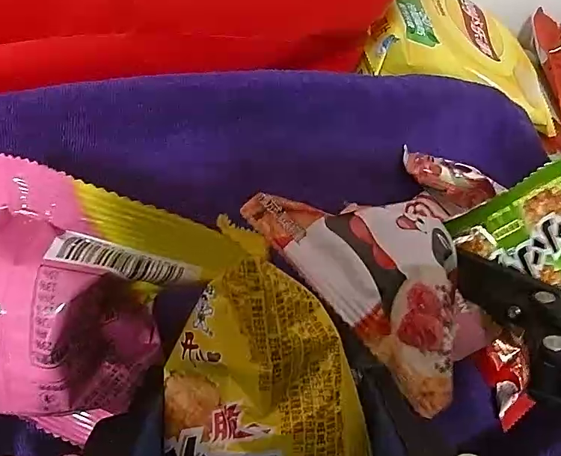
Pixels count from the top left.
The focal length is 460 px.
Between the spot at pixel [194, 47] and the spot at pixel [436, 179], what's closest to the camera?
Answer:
spot at pixel [194, 47]
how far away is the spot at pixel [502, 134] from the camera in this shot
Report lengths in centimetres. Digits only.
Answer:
26
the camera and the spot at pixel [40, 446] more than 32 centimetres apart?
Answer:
No.
